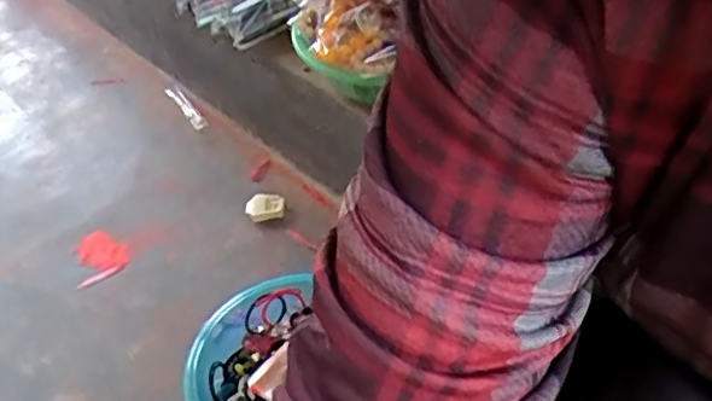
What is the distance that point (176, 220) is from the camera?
96.3cm

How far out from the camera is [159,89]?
1260 millimetres

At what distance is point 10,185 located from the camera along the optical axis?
1.054 meters

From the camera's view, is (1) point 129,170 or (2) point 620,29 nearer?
(2) point 620,29

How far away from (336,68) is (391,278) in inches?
20.48

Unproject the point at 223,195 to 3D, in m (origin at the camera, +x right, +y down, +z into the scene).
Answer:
(-0.193, -0.008, 1.001)

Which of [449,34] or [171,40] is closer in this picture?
[449,34]

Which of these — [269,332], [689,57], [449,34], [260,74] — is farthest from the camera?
[260,74]

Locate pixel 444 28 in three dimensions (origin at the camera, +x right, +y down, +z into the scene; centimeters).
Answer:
(2.8, -5.4, 21.6)

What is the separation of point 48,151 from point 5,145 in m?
0.090

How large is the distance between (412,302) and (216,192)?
2.659 feet

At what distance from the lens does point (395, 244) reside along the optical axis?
0.230 metres

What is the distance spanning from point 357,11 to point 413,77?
0.528m

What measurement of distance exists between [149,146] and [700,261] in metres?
0.984

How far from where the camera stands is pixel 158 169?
104.4cm

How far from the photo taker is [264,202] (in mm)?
949

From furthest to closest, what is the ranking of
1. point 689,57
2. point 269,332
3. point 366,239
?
point 269,332, point 366,239, point 689,57

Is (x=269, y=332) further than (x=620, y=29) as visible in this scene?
Yes

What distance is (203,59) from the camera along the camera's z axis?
104.5 cm

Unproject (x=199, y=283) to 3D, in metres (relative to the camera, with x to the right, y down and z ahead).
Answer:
(-0.195, 0.103, 0.858)

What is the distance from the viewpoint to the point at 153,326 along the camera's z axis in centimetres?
82.4

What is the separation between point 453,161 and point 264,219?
73.6cm

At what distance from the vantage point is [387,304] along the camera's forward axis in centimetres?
24.1
